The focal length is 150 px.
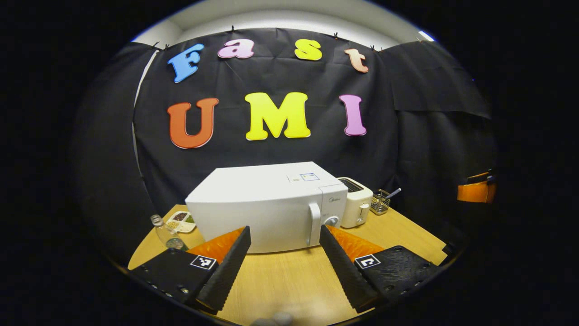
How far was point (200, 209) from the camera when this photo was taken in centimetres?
27.4

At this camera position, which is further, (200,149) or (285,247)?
(200,149)

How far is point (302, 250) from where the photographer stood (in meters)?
0.384

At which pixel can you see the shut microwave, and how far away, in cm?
(267, 206), 30.0 cm

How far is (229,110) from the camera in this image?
66.1cm

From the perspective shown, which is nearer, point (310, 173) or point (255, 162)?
point (310, 173)

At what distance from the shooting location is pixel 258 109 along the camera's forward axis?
70.3 cm

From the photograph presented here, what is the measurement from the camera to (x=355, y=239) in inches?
4.11

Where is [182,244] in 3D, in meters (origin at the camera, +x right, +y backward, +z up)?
(-0.287, -0.252, -0.242)

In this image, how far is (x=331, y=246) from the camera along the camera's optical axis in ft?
0.345

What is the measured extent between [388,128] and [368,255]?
1.040 meters

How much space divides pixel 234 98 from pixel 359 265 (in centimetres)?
82.5

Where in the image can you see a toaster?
(357,206)

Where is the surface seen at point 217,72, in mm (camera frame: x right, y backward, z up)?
(-401, -580, 593)

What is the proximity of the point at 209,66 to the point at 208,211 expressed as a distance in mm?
865

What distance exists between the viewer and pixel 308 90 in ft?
2.416

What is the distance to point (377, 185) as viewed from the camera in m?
0.897

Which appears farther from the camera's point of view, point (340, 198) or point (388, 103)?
point (388, 103)

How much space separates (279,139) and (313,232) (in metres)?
0.570

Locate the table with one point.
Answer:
(290, 280)
